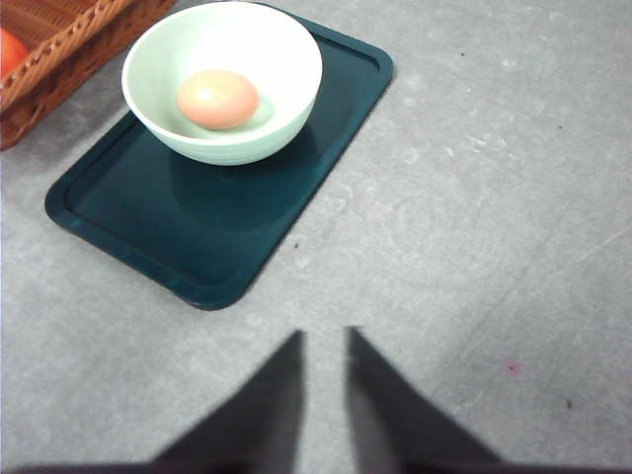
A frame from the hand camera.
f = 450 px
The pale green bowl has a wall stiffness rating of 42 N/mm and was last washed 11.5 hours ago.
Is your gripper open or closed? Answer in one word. Open
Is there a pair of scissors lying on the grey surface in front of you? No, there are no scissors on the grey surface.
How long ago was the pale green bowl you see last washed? 11.5 hours ago
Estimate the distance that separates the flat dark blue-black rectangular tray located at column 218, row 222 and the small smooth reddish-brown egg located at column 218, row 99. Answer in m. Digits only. 0.087
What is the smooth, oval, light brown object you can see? It is an egg.
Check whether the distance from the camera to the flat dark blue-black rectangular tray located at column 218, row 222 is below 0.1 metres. No.
